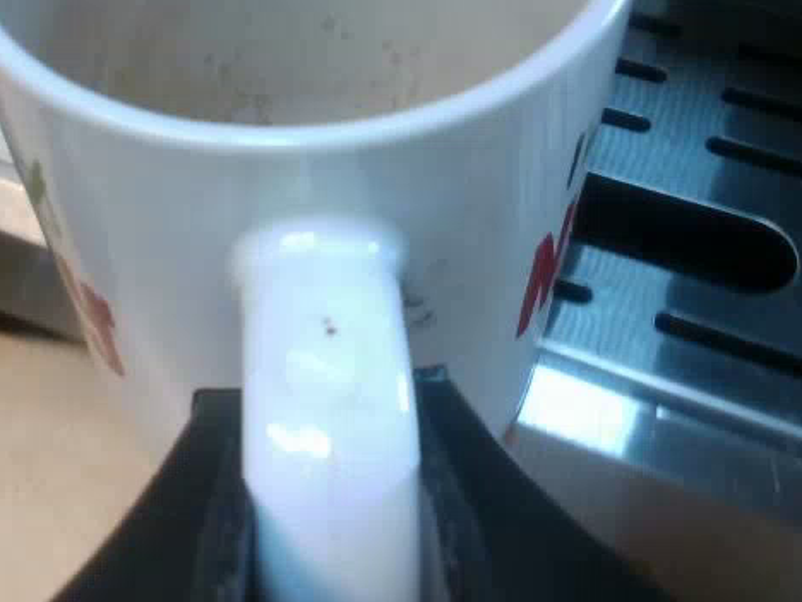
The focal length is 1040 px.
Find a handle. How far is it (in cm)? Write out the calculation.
Position in the image: (328, 385)
Edges: (243, 421), (414, 414)
Size in the image = sqrt((414 - 243)**2 + (421 - 414)**2) = 171 px
True size ~ 1.6 cm
Distance = focal length * true size / size in the image = 1040 * 1.6 / 171 = 9.7 cm
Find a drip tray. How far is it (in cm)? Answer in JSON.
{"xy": [682, 426], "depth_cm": 19.0}
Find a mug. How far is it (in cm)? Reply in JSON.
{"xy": [293, 40], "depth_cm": 18.5}
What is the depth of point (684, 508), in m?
0.20
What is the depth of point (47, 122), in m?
0.11
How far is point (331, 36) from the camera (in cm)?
18.4
